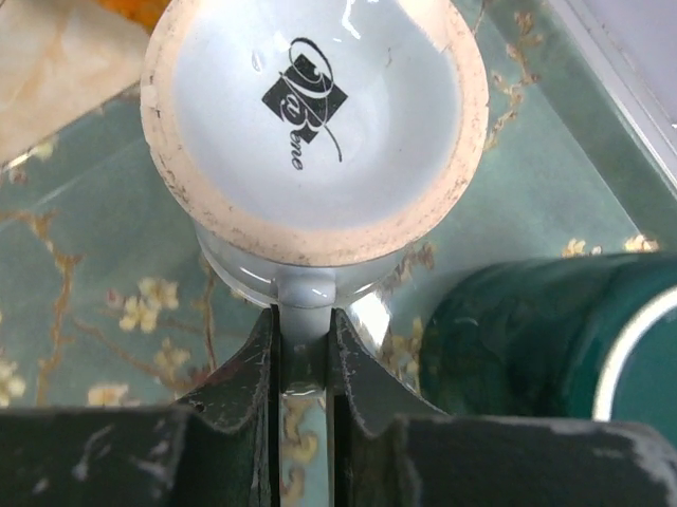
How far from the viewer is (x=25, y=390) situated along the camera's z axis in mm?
162

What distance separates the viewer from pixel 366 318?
0.180 m

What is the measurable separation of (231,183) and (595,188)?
170 millimetres

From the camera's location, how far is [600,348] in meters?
0.101

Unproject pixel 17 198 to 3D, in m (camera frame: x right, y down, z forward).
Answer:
(-0.118, -0.020, 0.162)

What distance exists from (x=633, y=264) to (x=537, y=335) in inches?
1.14

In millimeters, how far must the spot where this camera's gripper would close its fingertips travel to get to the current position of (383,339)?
44

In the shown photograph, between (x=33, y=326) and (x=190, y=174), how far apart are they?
0.116 m

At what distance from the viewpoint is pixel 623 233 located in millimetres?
201

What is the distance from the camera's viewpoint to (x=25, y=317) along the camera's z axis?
0.537 ft

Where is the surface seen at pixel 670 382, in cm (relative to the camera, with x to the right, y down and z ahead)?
(7.5, 2.9, 10.5)

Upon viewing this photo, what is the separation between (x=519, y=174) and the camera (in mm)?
196

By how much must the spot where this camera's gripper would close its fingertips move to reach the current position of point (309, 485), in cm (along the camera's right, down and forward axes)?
(-0.2, 6.7, 2.4)

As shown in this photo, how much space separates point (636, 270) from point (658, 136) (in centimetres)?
16.2

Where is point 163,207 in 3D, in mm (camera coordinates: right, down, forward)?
(-68, -18, 174)

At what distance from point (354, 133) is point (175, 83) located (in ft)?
0.133

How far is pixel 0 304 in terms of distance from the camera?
16.3 centimetres

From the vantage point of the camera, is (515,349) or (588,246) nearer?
(515,349)

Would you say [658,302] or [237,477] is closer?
[237,477]

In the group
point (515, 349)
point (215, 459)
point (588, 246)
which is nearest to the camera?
point (215, 459)

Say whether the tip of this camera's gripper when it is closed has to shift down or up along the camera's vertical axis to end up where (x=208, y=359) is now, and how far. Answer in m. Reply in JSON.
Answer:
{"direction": "down", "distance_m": 0.019}

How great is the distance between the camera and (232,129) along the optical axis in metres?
0.099

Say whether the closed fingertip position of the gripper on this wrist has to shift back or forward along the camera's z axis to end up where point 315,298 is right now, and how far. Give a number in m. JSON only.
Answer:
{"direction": "back", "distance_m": 0.037}

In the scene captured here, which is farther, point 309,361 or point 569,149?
point 569,149

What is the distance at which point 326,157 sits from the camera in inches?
4.09

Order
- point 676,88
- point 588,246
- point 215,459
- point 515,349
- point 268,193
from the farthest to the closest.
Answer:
point 676,88
point 588,246
point 515,349
point 268,193
point 215,459

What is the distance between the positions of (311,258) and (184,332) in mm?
95
